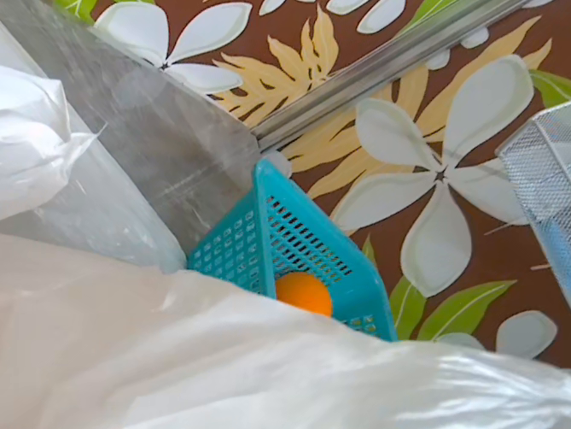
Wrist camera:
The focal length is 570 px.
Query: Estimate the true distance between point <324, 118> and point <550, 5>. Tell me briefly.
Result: About 26.0cm, straight-line.
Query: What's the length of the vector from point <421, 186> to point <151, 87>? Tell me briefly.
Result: Estimated: 35.3cm.
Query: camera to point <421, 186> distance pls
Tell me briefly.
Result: 78.6cm from the camera.
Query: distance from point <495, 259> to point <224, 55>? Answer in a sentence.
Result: That's roughly 37.5cm.
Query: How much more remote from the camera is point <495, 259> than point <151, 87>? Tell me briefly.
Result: Around 10.0cm deeper.
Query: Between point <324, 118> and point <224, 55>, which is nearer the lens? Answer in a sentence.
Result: Point <224, 55> is the nearer one.
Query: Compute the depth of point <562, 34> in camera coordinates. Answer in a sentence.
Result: I'd estimate 76.1cm.
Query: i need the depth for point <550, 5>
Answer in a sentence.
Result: Point <550, 5> sits about 77.4cm away.
